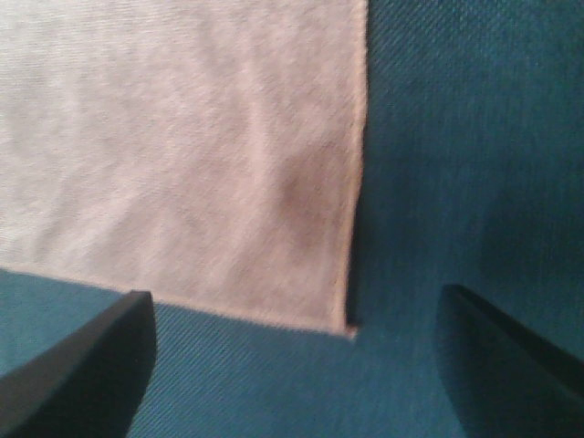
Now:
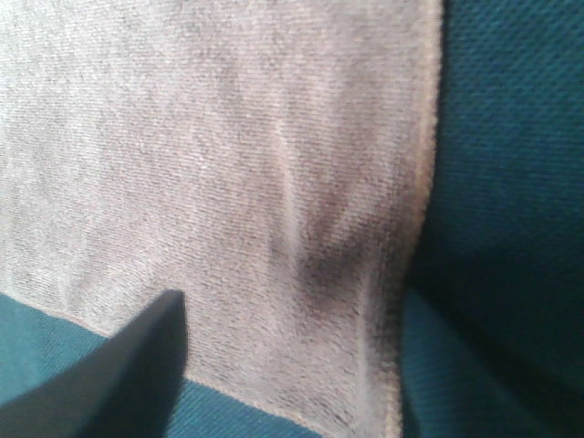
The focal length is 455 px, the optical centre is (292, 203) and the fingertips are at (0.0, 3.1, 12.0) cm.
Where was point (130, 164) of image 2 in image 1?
[109, 112]
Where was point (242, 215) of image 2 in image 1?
[212, 146]
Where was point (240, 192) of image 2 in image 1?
[212, 124]
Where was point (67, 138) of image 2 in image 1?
[46, 95]
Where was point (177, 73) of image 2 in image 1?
[159, 29]
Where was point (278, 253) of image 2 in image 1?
[244, 172]
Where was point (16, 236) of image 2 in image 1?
out of view
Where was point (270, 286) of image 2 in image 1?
[235, 204]
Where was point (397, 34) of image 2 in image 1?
out of view
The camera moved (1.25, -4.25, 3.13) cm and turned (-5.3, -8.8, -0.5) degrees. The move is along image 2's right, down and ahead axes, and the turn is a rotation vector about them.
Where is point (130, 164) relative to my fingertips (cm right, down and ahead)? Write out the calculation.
Match in image 1: (109, 112)
Lens distortion: small
Corrected for the turn = (109, 112) rotated by (5.3, 8.8, 0.5) degrees = (184, 71)
Shift in y = 71 - 164 = -93 px
Pixels from centre = 71 - 203 = -132 px
Depth = (focal length × move down - pixels from centre × move ahead) / shift = (455 × (-4.25) - (-132) × 3.13) / (-93) = (-1933.75 - (-413.16)) / (-93) = -1520.59 / (-93) = 16.4 cm
Right of the camera = (x - centre x) × depth / focal length = (130 - 292) × 16.4 / 455 = -5.8 cm
Down from the camera = (y - centre y) × depth / focal length = (164 - 203) × 16.4 / 455 = -1.4 cm
Offset = (right, down, depth) - fingertips = (-5.8, -1.4, 16.4) - (0.0, 3.1, 12.0) = (-5.8, -4.5, 4.4) cm
Is that point where the fingertips would close? no
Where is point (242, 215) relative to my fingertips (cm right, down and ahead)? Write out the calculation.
Match in image 1: (212, 146)
Lens distortion: small
Corrected for the turn = (212, 146) rotated by (5.3, 8.8, 0.5) degrees = (283, 103)
Shift in y = 103 - 215 = -112 px
Pixels from centre = 103 - 203 = -100 px
Depth = (focal length × move down - pixels from centre × move ahead) / shift = (455 × (-4.25) - (-100) × 3.13) / (-112) = (-1933.75 - (-313)) / (-112) = -1620.75 / (-112) = 14.5 cm
Right of the camera = (x - centre x) × depth / focal length = (242 - 292) × 14.5 / 455 = -1.6 cm
Down from the camera = (y - centre y) × depth / focal length = (215 - 203) × 14.5 / 455 = 0.4 cm
Offset = (right, down, depth) - fingertips = (-1.6, 0.4, 14.5) - (0.0, 3.1, 12.0) = (-1.6, -2.7, 2.5) cm
Is that point where the fingertips would close? no
